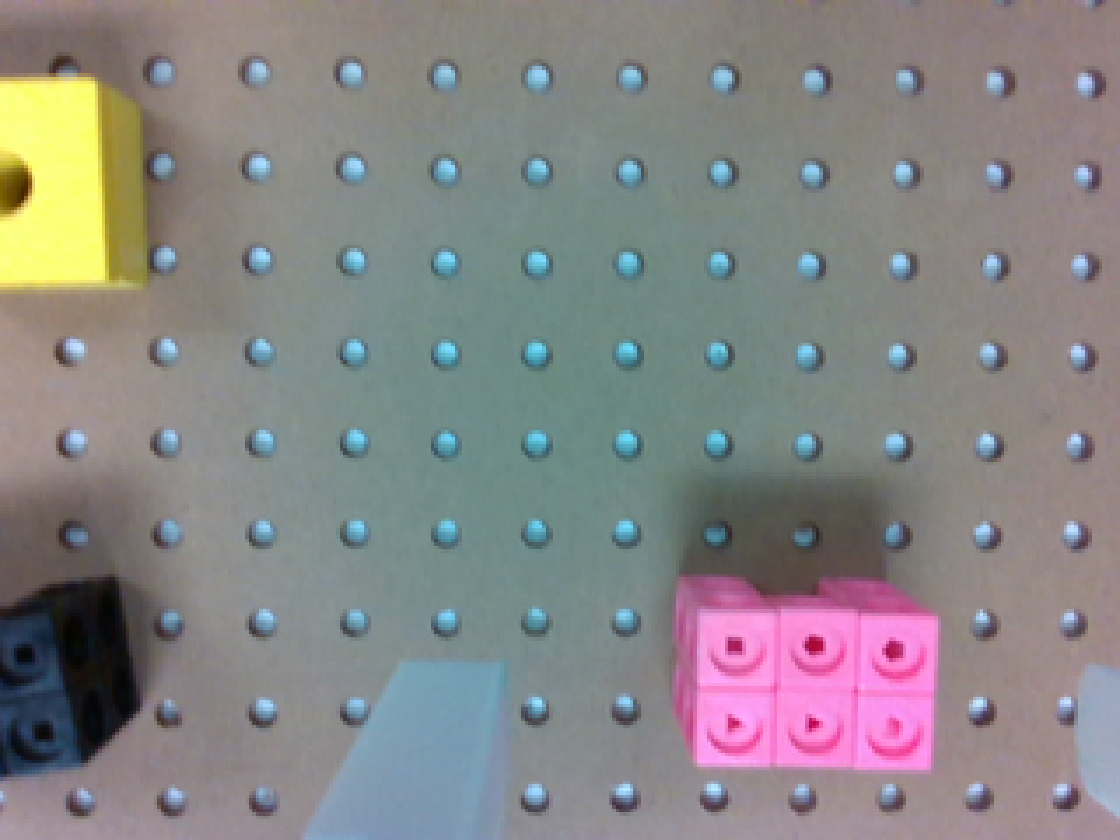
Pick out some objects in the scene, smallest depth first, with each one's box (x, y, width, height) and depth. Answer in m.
- black block: [0, 578, 140, 196]; 0.263 m
- pink block: [676, 578, 101, 112]; 0.263 m
- pink block: [819, 578, 119, 115]; 0.265 m
- yellow block: [0, 77, 147, 213]; 0.265 m
- pink block: [676, 665, 98, 101]; 0.266 m
- pink block: [770, 595, 88, 98]; 0.266 m
- pink block: [774, 690, 80, 76]; 0.267 m
- pink block: [854, 693, 80, 77]; 0.268 m

